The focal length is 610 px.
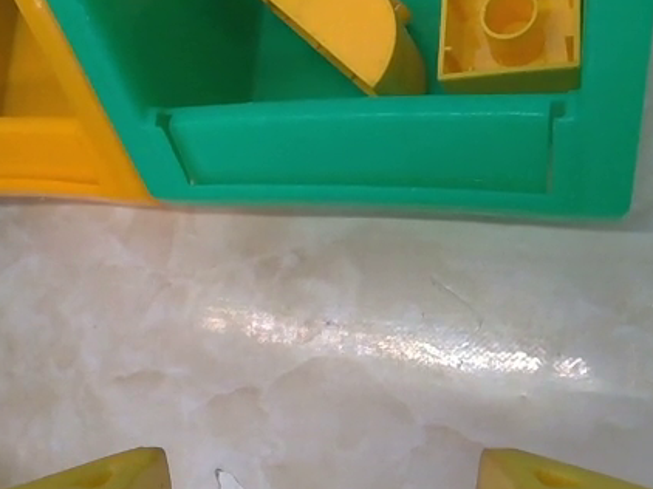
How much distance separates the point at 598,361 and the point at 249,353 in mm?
99

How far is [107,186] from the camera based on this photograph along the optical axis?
175mm

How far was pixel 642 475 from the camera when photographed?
0.458ft

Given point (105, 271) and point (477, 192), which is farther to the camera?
point (105, 271)

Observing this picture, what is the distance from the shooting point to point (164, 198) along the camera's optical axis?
167mm

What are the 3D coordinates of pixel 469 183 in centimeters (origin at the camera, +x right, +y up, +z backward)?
(3.1, 1.3, -13.1)

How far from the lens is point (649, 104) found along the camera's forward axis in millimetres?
150

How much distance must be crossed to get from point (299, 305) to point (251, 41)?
8.4 centimetres

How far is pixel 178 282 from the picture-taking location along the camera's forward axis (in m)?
0.203

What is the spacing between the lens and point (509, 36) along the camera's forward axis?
14.0cm

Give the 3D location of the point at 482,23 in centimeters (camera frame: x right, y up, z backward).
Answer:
(3.7, 5.2, -14.5)

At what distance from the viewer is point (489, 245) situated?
0.162 metres

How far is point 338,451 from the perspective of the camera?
6.76 inches

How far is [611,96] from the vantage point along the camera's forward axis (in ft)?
0.346

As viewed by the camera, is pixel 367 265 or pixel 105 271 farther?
pixel 105 271

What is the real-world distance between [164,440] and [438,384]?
0.094 metres

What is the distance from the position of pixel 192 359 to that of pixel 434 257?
0.086 metres

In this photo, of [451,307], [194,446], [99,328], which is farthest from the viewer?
[99,328]

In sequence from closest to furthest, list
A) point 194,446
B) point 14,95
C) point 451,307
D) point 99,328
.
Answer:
point 451,307, point 194,446, point 99,328, point 14,95

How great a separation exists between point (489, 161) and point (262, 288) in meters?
0.088

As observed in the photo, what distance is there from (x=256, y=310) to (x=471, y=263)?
68mm

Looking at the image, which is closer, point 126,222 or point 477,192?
point 477,192

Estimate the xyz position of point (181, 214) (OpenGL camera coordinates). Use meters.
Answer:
(-0.049, 0.010, -0.207)
